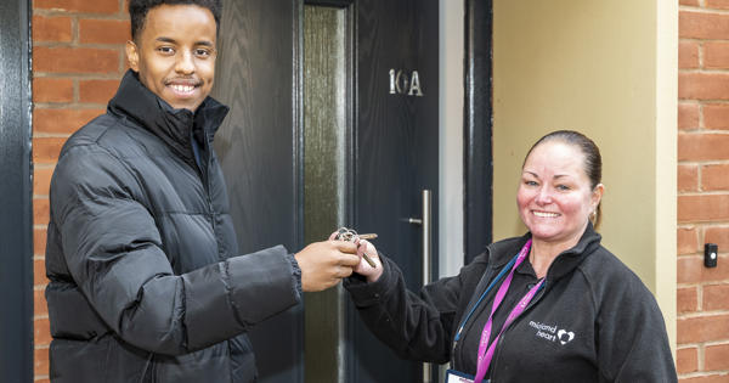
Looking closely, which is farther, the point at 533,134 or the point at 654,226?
the point at 533,134

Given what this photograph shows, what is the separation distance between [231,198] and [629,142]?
1.24 meters

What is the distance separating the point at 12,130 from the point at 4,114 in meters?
0.05

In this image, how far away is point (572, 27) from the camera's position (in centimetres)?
213

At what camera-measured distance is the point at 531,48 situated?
2.32 metres

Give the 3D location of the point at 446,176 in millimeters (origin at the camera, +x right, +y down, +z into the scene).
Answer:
(309, -55, 2516)

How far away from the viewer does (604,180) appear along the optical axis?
2008 millimetres

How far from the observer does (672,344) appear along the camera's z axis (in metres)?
1.91

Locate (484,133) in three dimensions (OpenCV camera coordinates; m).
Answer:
(0.45, -0.22, 2.52)

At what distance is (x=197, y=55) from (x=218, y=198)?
33 centimetres

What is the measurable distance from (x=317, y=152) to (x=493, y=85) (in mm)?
722

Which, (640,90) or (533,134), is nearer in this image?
(640,90)

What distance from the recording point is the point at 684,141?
2.08 m

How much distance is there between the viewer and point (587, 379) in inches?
61.0

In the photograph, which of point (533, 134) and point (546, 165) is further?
point (533, 134)

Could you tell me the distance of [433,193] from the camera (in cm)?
251

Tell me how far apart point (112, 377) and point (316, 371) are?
113cm

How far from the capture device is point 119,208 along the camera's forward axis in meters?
1.21

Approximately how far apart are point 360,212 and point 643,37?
1.07 m

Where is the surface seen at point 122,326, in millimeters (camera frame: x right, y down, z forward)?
(-429, 239, 1184)

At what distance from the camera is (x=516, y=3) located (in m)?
2.38
